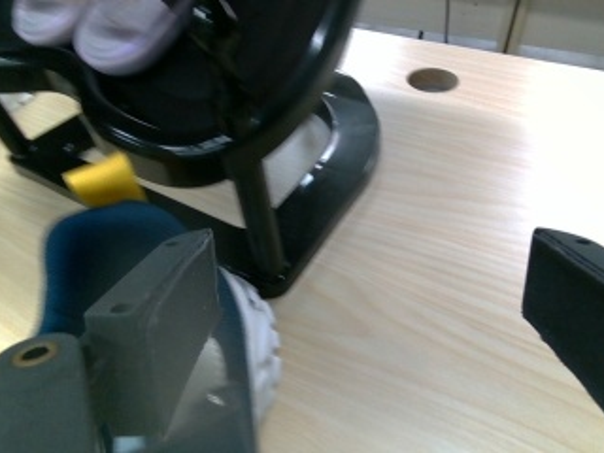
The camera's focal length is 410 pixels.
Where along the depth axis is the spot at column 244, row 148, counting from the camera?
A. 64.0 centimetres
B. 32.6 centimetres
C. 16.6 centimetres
C.
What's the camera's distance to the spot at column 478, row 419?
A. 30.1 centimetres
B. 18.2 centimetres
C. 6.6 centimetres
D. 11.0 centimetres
B.
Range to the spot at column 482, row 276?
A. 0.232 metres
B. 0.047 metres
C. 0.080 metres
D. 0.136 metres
A.
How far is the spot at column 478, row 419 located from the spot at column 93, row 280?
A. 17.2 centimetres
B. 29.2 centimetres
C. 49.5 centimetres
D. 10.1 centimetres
A.
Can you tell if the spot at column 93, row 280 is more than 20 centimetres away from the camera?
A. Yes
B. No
B.
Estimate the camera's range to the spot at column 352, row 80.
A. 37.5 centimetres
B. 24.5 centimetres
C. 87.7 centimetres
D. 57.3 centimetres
A.
